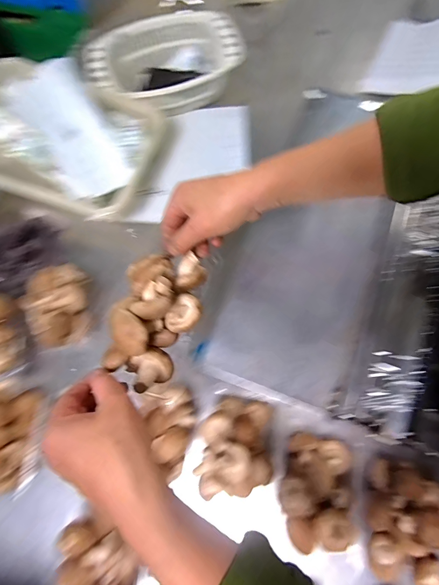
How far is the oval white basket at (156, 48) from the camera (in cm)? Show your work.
Edge pixels: (85, 79), (244, 39)
Real size ~ 36.9 cm
Size in pixels = sqrt((244 - 85)**2 + (79 - 39)**2) = 164 px
Focal length ~ 310 px
Distance from the camera = focal length * real size / size in pixels = 310 * 36.9 / 164 = 69.8 cm
